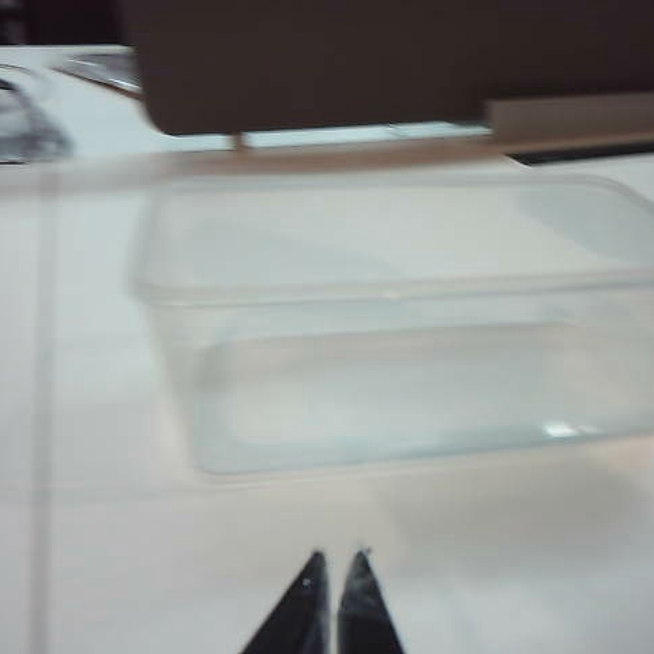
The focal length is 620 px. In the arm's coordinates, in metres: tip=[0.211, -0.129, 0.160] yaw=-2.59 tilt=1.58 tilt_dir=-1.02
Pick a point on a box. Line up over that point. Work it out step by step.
Box: at (417, 320)
Spot straight below the gripper: below the picture
Gap right in the picture ≈ 0.025 m
Gap up in the picture ≈ 0.321 m
Picture right, in the arm's axes = (cos(yaw), sin(yaw)) = (cos(-2.59), sin(-2.59)) = (-0.852, -0.524)
Picture up, in the arm's axes = (-sin(yaw), cos(yaw)) = (0.524, -0.852)
Move = gap right · picture right + gap up · picture up = 0.025 · (-0.852, -0.524) + 0.321 · (0.524, -0.852) = (0.147, -0.287) m
Target = tip + move = (0.211, -0.129) + (0.147, -0.287) = (0.358, -0.416) m
Length of the move = √(0.147² + (-0.287)²) = 0.322 m
Lined up before moving (within 0.02 m)? 0.322 ≥ 0.02, so no
